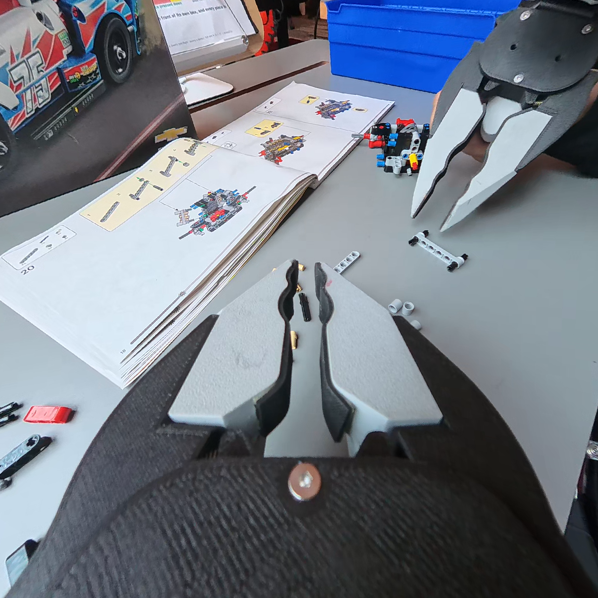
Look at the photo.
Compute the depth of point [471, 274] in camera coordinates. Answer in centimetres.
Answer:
22.1 centimetres
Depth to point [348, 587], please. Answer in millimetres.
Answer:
40 millimetres
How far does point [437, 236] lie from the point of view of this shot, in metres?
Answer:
0.248 metres
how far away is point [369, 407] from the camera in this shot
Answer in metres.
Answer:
0.067 metres
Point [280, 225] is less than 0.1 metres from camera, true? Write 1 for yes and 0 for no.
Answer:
0
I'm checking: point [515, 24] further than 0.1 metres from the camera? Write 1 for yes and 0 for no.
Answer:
1
